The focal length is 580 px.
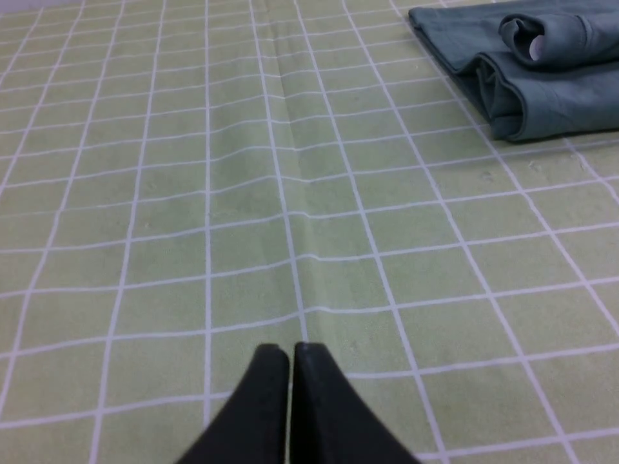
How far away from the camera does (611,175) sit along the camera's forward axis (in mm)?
368

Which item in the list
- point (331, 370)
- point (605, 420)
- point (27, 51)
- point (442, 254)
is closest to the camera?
point (331, 370)

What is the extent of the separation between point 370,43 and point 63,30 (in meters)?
0.331

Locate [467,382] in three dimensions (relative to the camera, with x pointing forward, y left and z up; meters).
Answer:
(0.259, -0.069, -0.066)

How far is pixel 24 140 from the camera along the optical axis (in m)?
0.443

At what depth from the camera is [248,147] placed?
41.4 cm

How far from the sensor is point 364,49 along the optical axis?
530 mm

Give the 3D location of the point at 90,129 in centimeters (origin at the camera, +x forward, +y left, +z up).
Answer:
(45.1, 17.2, 8.1)

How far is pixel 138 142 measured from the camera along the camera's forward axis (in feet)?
1.415

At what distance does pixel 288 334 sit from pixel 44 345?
0.123 metres

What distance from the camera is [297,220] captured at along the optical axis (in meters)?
0.349

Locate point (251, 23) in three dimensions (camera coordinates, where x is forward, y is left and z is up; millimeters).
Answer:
(593, 59, 212)

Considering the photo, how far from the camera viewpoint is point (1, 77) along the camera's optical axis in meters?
0.537

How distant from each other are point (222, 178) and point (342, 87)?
0.148 metres

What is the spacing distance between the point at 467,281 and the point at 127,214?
0.683 feet

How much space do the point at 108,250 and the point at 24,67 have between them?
310 millimetres

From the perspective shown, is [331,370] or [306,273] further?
[306,273]

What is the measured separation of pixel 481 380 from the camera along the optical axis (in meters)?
0.260

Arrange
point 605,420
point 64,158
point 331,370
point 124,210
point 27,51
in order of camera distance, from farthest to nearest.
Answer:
point 27,51, point 64,158, point 124,210, point 605,420, point 331,370

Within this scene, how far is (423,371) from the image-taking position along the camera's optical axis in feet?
0.867

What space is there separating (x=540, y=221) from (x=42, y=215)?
0.305m

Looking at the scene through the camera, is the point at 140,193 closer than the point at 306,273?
No

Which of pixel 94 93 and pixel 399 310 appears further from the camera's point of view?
pixel 94 93
